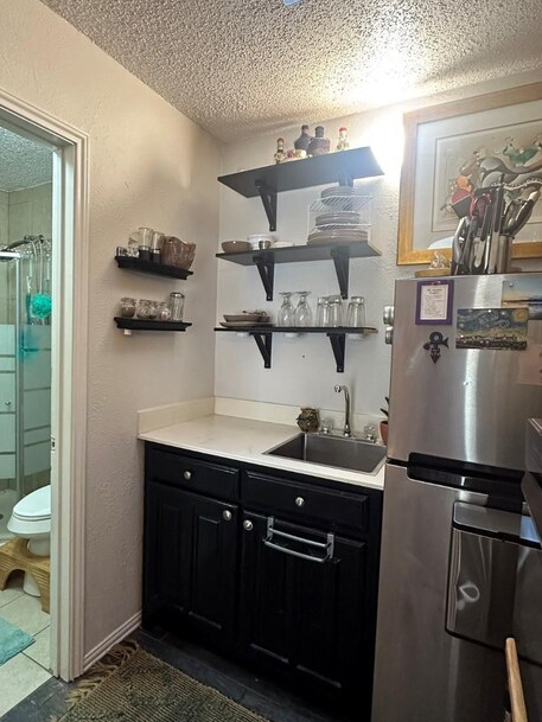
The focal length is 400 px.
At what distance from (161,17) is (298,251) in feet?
3.35

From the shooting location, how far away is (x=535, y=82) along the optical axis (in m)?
1.68

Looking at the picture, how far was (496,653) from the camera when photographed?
3.77 ft

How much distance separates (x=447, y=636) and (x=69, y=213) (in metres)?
1.87

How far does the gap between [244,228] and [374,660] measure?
80.0 inches

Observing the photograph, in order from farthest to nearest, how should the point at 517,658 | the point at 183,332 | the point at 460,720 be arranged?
1. the point at 183,332
2. the point at 460,720
3. the point at 517,658

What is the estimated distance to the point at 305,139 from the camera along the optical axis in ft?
6.04

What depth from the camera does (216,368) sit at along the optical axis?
239 centimetres

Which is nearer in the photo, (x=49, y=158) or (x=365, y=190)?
(x=365, y=190)

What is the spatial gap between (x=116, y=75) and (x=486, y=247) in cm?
156

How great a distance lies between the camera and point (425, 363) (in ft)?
3.93

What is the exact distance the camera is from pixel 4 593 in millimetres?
2021

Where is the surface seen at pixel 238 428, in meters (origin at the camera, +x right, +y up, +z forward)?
(-0.18, -0.35, 2.05)

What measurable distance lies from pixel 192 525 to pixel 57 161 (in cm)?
157

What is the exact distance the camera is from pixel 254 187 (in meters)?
2.07

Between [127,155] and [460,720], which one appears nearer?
[460,720]

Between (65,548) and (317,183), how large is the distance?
1.97m

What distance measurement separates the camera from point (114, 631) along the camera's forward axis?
68.5 inches

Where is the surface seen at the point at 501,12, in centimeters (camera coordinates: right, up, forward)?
(75, 115, 139)

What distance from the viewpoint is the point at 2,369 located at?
2.79 meters

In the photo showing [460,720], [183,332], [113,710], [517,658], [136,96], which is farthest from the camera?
[183,332]

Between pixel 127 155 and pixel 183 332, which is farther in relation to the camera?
pixel 183 332

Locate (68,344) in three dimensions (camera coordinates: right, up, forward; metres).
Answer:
(-0.79, 0.07, 1.48)
